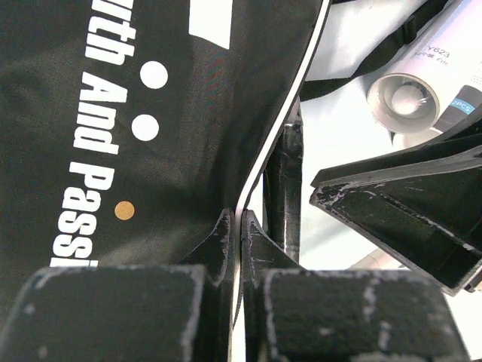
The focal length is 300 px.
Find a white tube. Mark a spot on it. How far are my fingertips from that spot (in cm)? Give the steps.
Where the fingertips would meet: at (239, 218), depth ≈ 14.9 cm
White tube: at (417, 88), depth ≈ 25.5 cm
Ahead = object depth − fingertip depth = 25.5 − 14.9 = 10.6 cm
Right of the fingertips ≈ 15.4 cm
Down from the fingertips ≈ -10.0 cm
Straight-line distance = √(ahead² + right² + down²) = √(10.6² + 15.4² + (-10.0)²) = 21.2 cm
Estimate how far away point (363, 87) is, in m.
0.287
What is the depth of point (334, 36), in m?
0.256
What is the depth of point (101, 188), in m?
0.144
